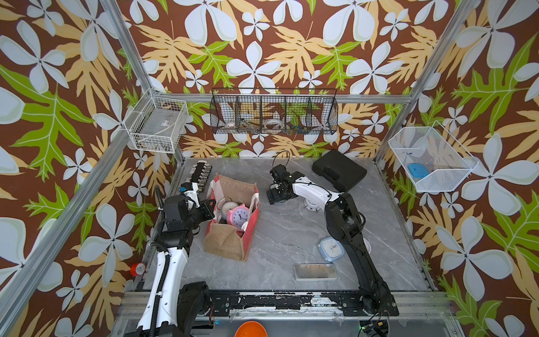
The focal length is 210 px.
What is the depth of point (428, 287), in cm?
81.8
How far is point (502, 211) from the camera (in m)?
0.582
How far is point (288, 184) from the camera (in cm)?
77.2
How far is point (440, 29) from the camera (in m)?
0.757
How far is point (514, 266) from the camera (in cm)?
55.2
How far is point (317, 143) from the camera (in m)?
1.181
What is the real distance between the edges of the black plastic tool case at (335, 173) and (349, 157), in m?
0.147
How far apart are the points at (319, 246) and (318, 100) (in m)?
0.645
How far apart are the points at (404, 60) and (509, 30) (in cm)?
28.8
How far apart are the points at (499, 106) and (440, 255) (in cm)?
55.2
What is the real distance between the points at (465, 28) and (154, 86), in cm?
121.5
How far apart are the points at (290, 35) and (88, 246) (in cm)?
97.0
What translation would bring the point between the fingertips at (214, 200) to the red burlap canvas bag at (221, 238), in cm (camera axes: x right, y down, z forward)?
3.4, 13.8, -3.4
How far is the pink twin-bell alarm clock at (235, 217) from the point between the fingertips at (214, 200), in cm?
11.6
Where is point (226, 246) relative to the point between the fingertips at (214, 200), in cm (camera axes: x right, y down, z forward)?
5.6, 15.7, -5.8
